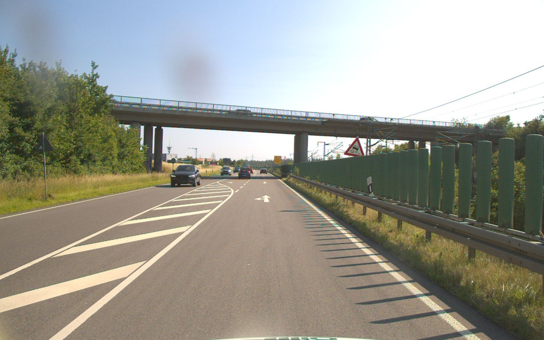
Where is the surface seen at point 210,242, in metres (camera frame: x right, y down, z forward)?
(-1.33, 1.45, 9.24)

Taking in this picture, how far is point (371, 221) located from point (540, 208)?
669cm

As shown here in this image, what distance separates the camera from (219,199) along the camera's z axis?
69.9 feet

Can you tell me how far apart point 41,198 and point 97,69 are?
25.7m

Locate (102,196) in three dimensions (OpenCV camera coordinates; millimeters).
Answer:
(-8614, 1386, 22676)

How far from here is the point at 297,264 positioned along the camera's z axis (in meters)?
7.31

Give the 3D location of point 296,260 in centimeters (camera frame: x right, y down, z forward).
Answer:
(33, 148, 764)

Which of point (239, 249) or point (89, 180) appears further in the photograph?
point (89, 180)

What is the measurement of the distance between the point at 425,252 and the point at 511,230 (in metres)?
1.85

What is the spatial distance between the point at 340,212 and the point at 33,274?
10449mm

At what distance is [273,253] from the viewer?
8212 millimetres

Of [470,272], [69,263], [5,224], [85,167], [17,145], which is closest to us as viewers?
[470,272]

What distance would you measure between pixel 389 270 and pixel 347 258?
106cm

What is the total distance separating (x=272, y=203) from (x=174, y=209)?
458 cm

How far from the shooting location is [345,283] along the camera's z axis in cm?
611

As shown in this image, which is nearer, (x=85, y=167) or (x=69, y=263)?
(x=69, y=263)

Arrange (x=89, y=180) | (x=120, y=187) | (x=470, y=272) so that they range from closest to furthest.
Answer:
(x=470, y=272)
(x=89, y=180)
(x=120, y=187)

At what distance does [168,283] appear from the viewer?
19.8 feet

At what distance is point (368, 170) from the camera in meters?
15.1

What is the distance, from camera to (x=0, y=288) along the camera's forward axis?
564cm

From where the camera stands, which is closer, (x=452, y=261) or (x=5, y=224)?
(x=452, y=261)

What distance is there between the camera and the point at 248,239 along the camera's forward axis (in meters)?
9.64

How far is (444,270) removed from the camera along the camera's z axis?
666 cm
